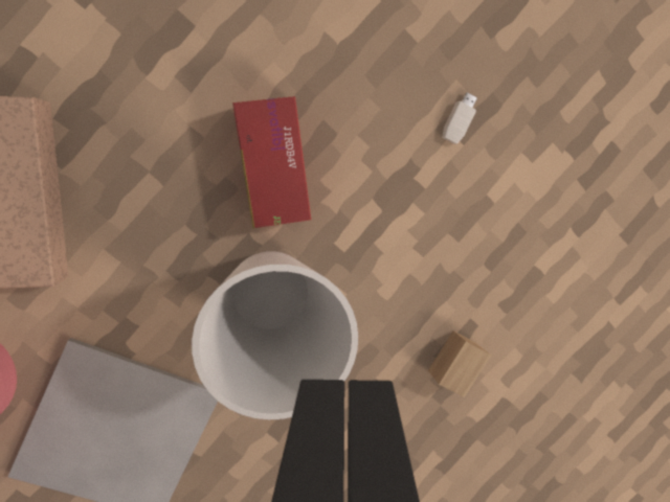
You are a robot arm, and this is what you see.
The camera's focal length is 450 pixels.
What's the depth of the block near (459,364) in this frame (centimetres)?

29.3

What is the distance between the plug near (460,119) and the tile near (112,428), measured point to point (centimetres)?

28.4

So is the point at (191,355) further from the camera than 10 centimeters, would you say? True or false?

True

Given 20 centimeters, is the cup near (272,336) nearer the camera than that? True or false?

False

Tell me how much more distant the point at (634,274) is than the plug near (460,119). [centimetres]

5.1

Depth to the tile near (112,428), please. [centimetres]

27.7

